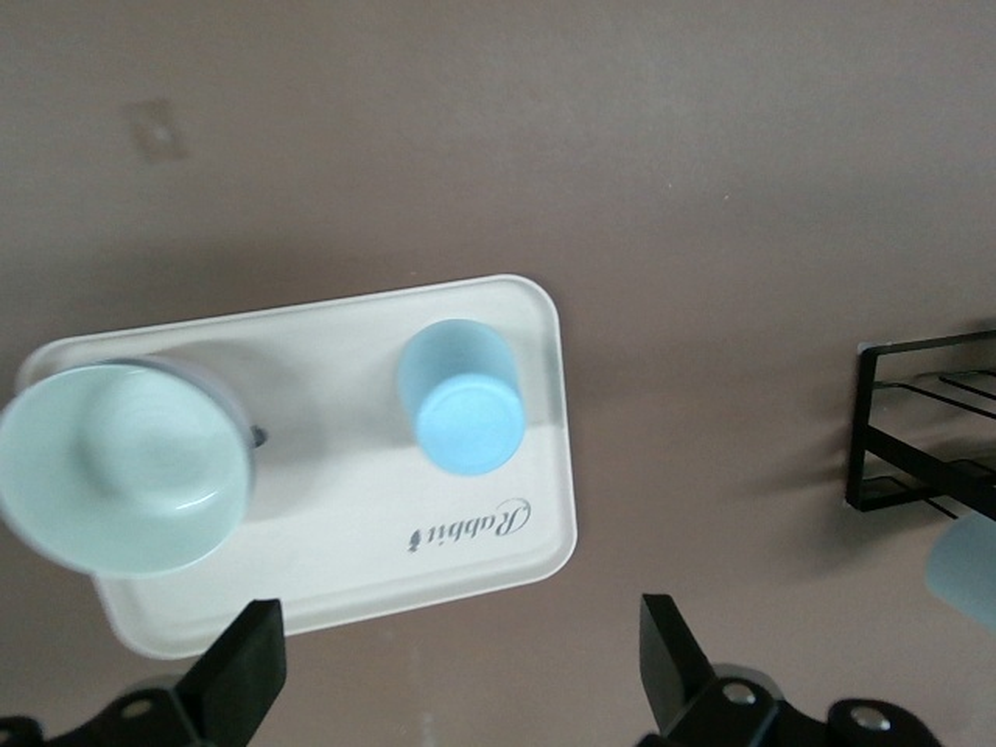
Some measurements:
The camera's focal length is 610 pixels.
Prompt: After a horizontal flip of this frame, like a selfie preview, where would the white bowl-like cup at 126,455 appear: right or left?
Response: right

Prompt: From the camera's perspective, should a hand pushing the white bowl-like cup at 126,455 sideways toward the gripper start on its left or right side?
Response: left

